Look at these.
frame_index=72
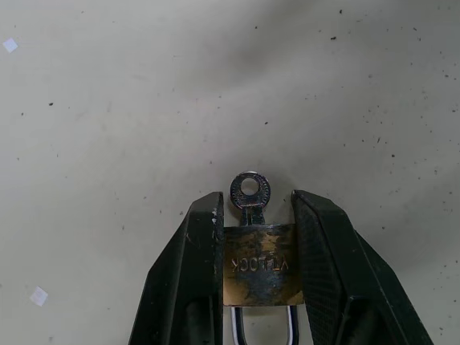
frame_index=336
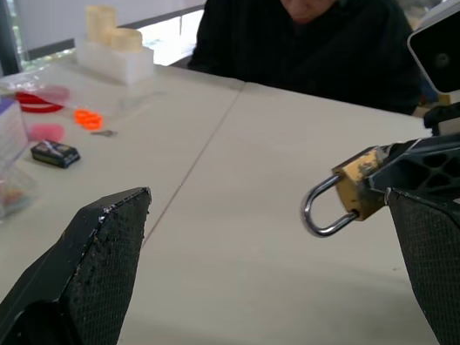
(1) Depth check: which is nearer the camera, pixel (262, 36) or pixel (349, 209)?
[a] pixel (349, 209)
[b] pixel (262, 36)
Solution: a
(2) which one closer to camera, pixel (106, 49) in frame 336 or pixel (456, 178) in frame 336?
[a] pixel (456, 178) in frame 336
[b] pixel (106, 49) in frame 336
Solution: a
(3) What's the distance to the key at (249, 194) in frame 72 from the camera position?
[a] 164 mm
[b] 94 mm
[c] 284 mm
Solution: b
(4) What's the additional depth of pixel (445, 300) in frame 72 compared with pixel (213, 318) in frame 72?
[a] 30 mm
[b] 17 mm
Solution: a
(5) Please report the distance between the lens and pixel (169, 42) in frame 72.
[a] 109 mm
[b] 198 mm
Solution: a
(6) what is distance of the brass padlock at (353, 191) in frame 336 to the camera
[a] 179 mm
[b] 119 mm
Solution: b
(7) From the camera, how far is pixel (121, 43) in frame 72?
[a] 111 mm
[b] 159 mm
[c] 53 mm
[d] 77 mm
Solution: a
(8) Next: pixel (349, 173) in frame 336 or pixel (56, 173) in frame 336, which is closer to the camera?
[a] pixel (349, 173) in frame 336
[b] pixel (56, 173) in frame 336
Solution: a
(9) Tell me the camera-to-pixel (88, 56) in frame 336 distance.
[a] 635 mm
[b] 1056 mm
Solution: a
